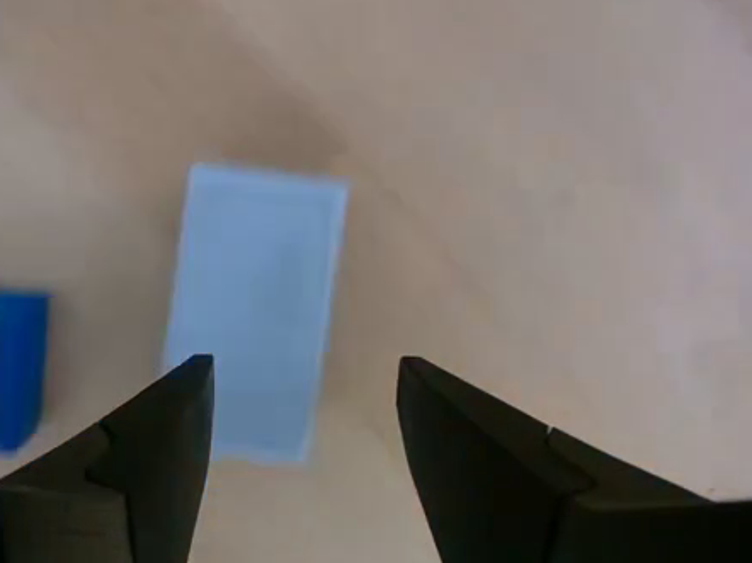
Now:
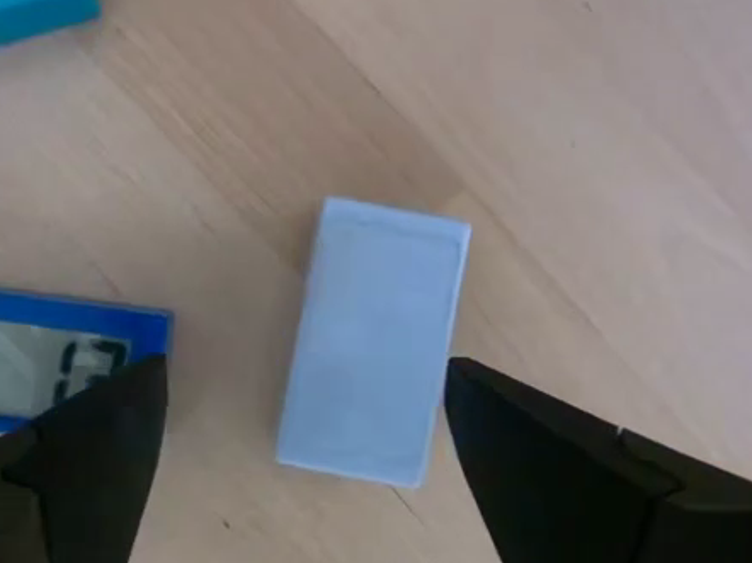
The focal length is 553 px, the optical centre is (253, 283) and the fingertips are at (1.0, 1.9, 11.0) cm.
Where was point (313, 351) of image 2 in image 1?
[186, 325]
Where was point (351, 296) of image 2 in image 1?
[222, 266]
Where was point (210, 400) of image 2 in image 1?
[88, 384]
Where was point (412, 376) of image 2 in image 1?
[291, 348]
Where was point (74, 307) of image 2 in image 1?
out of view
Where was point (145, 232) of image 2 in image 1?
[15, 210]
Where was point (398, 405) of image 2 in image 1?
[278, 379]
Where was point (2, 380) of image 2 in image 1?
out of view
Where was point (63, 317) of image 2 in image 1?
out of view
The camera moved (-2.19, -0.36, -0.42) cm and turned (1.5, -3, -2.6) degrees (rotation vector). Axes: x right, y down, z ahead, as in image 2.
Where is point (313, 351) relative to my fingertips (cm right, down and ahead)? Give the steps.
In image 1: (186, 325)
Lens distortion: small
With the camera's turn undone = (186, 325) rotated by (-1.5, 3, 2.6) degrees = (213, 337)
Shift in x = 213 − 313 = -100 px
Pixels from centre = 213 − 253 = -40 px
Depth = (focal length × move right − pixels from centre × move ahead) ÷ shift = (553 × (-2.19) − (-40) × (-0.42)) ÷ (-100) = (-1211.07 − 16.8) ÷ (-100) = -1227.87 ÷ (-100) = 12.3 cm
Right of the camera = (x − centre x) × depth ÷ focal length = (313 − 253) × 12.3 ÷ 553 = 1.3 cm
Down from the camera = (y − centre y) × depth ÷ focal length = (351 − 283) × 12.3 ÷ 553 = 1.5 cm
Offset = (right, down, depth) − fingertips = (1.3, 1.5, 12.3) − (1.0, 1.9, 11.0) = (0.3, -0.4, 1.3) cm
Between the fingers? maybe
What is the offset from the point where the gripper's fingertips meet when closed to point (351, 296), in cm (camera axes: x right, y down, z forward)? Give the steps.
In image 1: (222, 266)
Lens distortion: small
With the camera's turn undone = (222, 266) rotated by (-1.5, 3, 2.6) degrees = (251, 280)
Shift in x = 251 − 351 = -100 px
Pixels from centre = 251 − 253 = -2 px
Depth = (focal length × move right − pixels from centre × move ahead) ÷ shift = (553 × (-2.19) − (-2) × (-0.42)) ÷ (-100) = (-1211.07 − 0.84) ÷ (-100) = -1211.91 ÷ (-100) = 12.1 cm
Right of the camera = (x − centre x) × depth ÷ focal length = (351 − 253) × 12.1 ÷ 553 = 2.1 cm
Down from the camera = (y − centre y) × depth ÷ focal length = (296 − 283) × 12.1 ÷ 553 = 0.3 cm
Offset = (right, down, depth) − fingertips = (2.1, 0.3, 12.1) − (1.0, 1.9, 11.0) = (1.1, -1.6, 1.1) cm
Between the fingers? no
